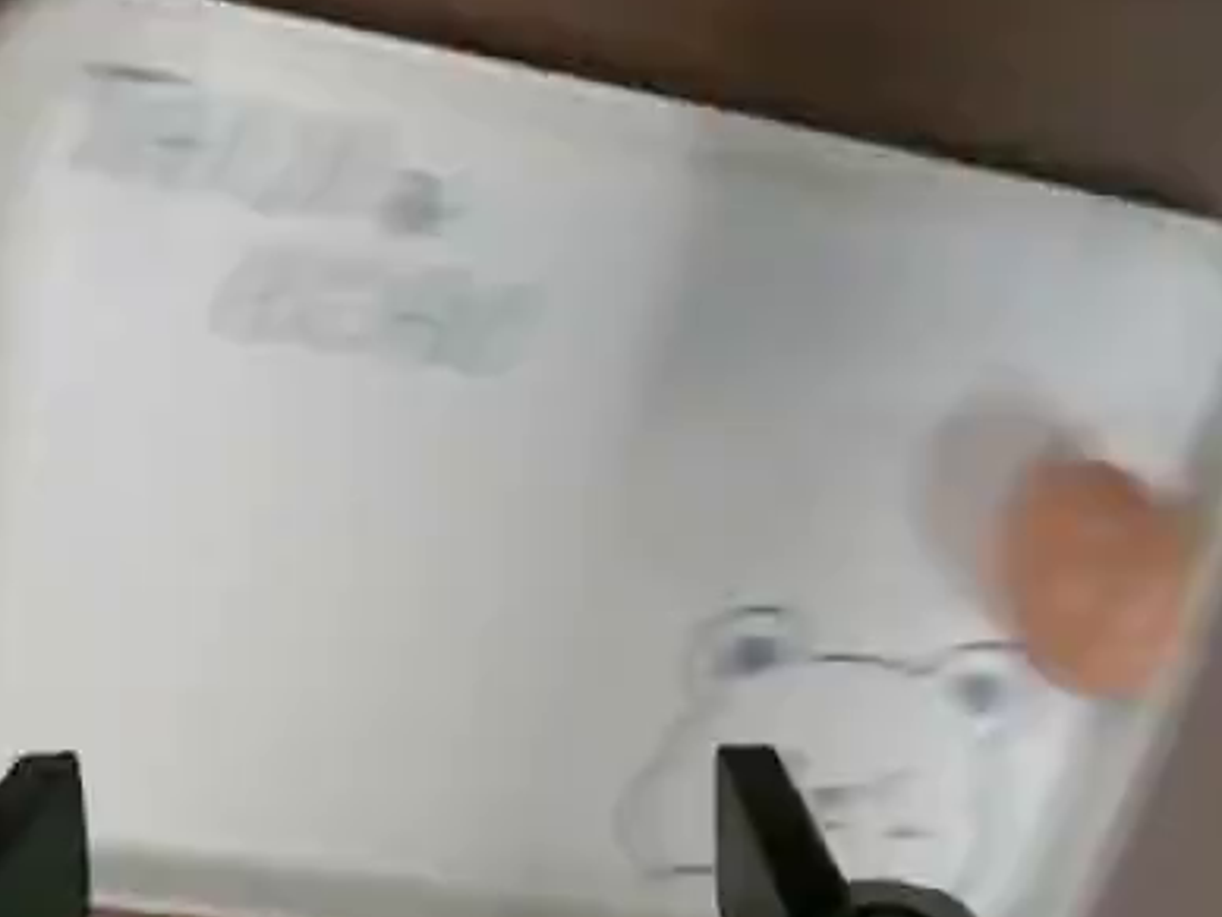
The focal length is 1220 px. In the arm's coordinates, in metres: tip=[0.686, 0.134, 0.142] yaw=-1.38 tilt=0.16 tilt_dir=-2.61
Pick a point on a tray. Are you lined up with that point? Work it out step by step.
Tray: at (414, 493)
Going straight down, the gripper lands at: (410, 423)
Error right in the image ≈ 0.001 m
Error up in the image ≈ -0.018 m
Image right, in the arm's axes = (cos(yaw), sin(yaw)) = (cos(-1.38), sin(-1.38)) = (0.190, -0.982)
Image up, in the arm's axes = (-sin(yaw), cos(yaw)) = (0.982, 0.190)
Move = error right · image right + error up · image up = 0.001 · (0.190, -0.982) + (-0.018) · (0.982, 0.190) = (-0.017, -0.004) m
Goal = tip + move = (0.686, 0.134) + (-0.017, -0.004) = (0.669, 0.130) m
Length of the move = √((-0.017)² + (-0.004)²) = 0.017 m
Lined up (within 0.02 m)? 0.017 < 0.02, so yes
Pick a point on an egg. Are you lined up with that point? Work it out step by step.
Egg: at (1088, 565)
Going straight down, the gripper lands at: (410, 423)
Error right in the image ≈ 0.154 m
Error up in the image ≈ -0.031 m
Image right, in the arm's axes = (cos(yaw), sin(yaw)) = (cos(-1.38), sin(-1.38)) = (0.190, -0.982)
Image up, in the arm's axes = (-sin(yaw), cos(yaw)) = (0.982, 0.190)
Move = error right · image right + error up · image up = 0.154 · (0.190, -0.982) + (-0.031) · (0.982, 0.190) = (-0.001, -0.157) m
Goal = tip + move = (0.686, 0.134) + (-0.001, -0.157) = (0.685, -0.023) m
Length of the move = √((-0.001)² + (-0.157)²) = 0.157 m
Lined up (within 0.02 m)? 0.157 ≥ 0.02, so no
